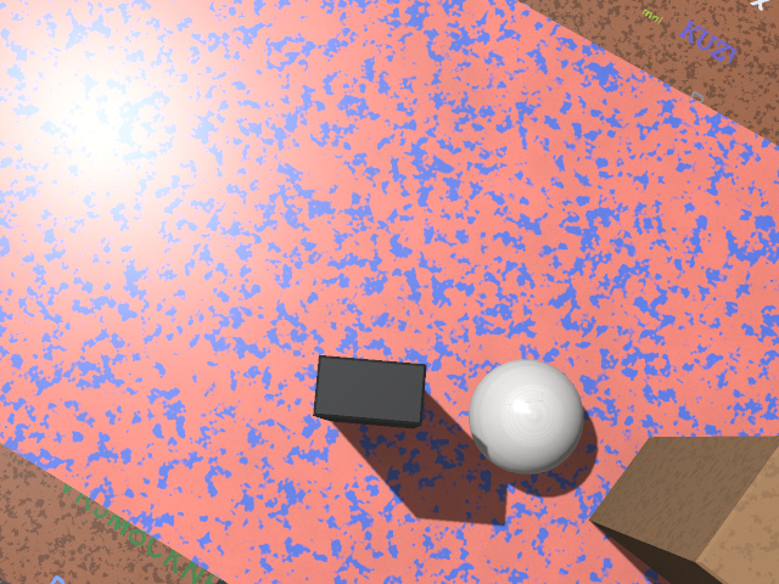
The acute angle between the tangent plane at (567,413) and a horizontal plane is 39°.
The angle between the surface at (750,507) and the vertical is 90°.
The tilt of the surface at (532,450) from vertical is 53°.
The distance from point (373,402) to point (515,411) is 71 millimetres.
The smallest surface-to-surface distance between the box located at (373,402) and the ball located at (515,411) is 18 millimetres.
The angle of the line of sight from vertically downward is 8°.
